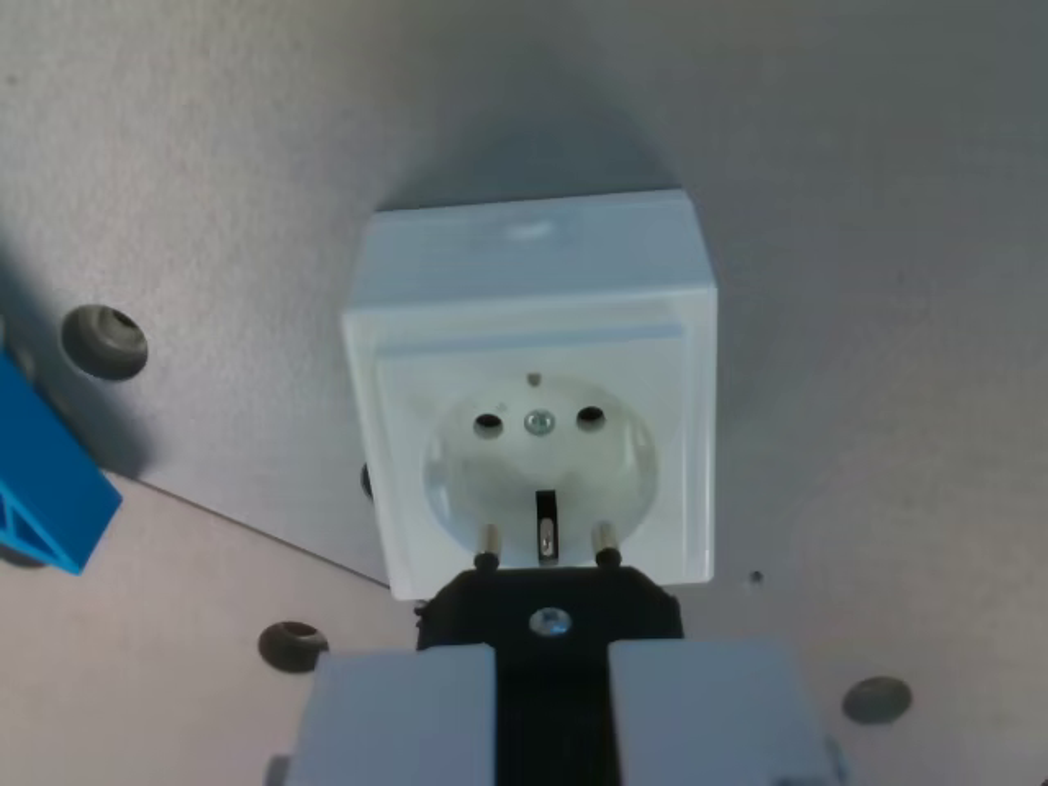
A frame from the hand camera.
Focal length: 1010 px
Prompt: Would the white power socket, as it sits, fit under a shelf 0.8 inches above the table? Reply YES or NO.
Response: NO

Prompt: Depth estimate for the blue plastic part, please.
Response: 8 inches

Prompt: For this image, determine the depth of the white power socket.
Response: 6 inches

